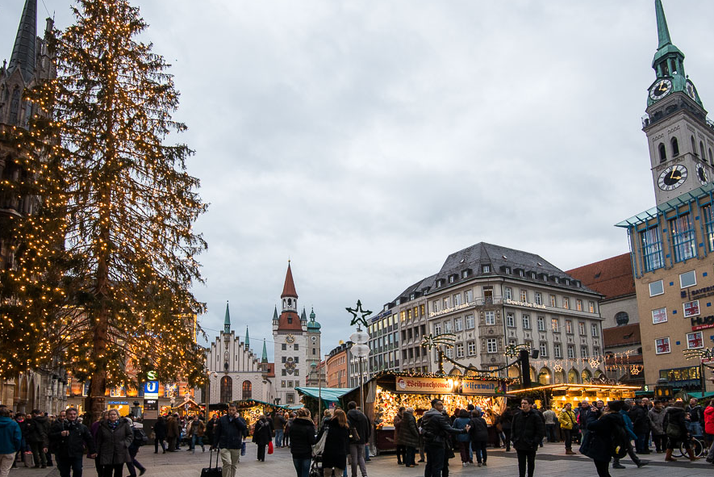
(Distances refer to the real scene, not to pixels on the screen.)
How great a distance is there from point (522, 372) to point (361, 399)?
38.6 ft

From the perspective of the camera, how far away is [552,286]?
223 ft

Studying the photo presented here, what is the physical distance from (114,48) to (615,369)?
2304 inches

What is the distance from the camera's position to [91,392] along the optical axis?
16.6 meters

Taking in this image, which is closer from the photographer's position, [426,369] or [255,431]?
[255,431]

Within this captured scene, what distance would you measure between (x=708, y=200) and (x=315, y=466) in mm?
50636

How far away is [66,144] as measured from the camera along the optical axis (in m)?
18.1

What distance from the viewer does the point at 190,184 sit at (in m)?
18.9

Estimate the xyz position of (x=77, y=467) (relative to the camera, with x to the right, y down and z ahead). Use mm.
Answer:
(-5340, 4375, 10925)

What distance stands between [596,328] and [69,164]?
6806 centimetres

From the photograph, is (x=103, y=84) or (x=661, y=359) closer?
(x=103, y=84)

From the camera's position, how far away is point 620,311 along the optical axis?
75427mm

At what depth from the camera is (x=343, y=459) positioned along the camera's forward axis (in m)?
9.43

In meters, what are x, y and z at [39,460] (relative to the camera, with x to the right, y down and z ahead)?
(-9.17, 6.43, 16.59)

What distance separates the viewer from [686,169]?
2948 inches

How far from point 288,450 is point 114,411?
50.8 feet

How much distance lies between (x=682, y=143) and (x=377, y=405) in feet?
240

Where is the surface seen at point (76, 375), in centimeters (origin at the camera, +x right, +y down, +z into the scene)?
(-800, 391, 1633)

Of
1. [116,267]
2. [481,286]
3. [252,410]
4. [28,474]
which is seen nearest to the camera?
[28,474]

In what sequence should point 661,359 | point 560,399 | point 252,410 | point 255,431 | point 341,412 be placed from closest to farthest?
point 341,412 → point 255,431 → point 560,399 → point 252,410 → point 661,359

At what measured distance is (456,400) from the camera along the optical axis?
22892 millimetres

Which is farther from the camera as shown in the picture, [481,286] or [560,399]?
[481,286]

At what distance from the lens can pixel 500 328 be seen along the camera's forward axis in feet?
202
